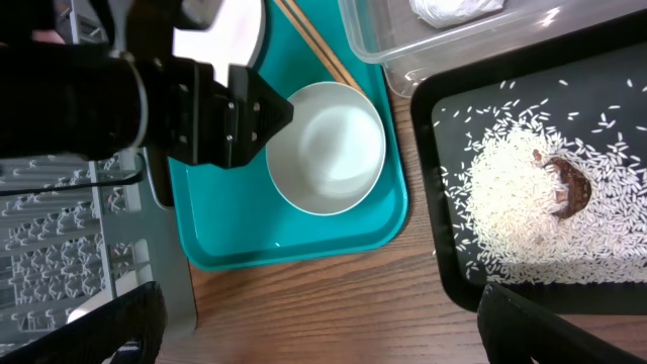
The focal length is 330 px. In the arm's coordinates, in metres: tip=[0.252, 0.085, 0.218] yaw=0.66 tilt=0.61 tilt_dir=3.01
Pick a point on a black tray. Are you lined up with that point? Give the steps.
Black tray: at (608, 298)
Where the gripper would land if lowered straight down: (429, 220)
Error right in the picture ≈ 0.123 m
Error up in the picture ≈ -0.050 m
Picture right, in the arm's axes = (cos(yaw), sin(yaw)) = (cos(0.66), sin(0.66)) = (0.790, 0.613)
Picture up, in the arm's axes = (-sin(yaw), cos(yaw)) = (-0.613, 0.790)
Move = error right × picture right + error up × picture up = 0.123 × (0.790, 0.613) + (-0.050) × (-0.613, 0.790) = (0.128, 0.036) m
Target = tip + move = (0.252, 0.085) + (0.128, 0.036) = (0.380, 0.121) m
Distance to move = √(0.128² + 0.036²) = 0.133 m
Lined up (within 0.02 m)? 0.133 ≥ 0.02, so no
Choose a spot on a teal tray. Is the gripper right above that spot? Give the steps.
Teal tray: at (244, 229)
Where the gripper would land if lowered straight down: (429, 220)
Error right in the picture ≈ -0.220 m
Error up in the picture ≈ -0.026 m
Picture right, in the arm's axes = (cos(yaw), sin(yaw)) = (cos(0.66), sin(0.66)) = (0.790, 0.613)
Picture up, in the arm's axes = (-sin(yaw), cos(yaw)) = (-0.613, 0.790)
Move = error right × picture right + error up × picture up = -0.220 × (0.790, 0.613) + (-0.026) × (-0.613, 0.790) = (-0.158, -0.155) m
Target = tip + move = (0.252, 0.085) + (-0.158, -0.155) = (0.094, -0.070) m
Distance to move = √((-0.158)² + (-0.155)²) = 0.221 m
Lined up (within 0.02 m)? 0.221 ≥ 0.02, so no
